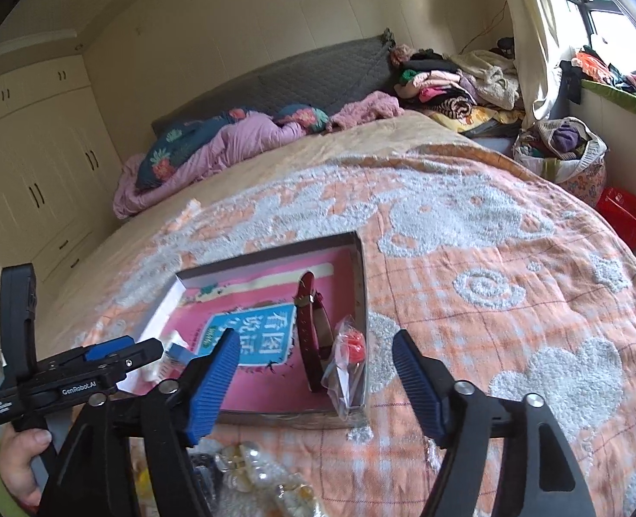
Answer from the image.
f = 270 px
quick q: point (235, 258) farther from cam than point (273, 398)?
Yes

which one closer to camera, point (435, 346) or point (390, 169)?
point (435, 346)

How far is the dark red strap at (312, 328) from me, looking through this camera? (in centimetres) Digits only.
19.6

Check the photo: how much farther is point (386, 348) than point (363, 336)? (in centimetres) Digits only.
3.7

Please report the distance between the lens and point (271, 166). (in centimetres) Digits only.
104.3

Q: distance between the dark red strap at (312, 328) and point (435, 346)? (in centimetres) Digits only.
10.7

